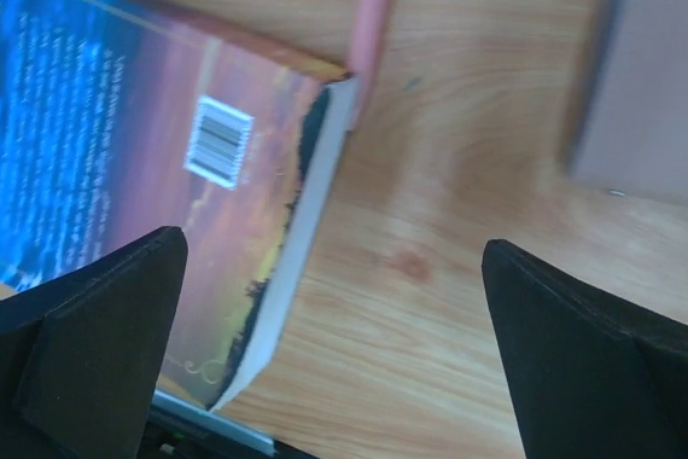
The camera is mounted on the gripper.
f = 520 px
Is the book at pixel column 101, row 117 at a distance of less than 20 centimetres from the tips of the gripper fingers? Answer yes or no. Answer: yes
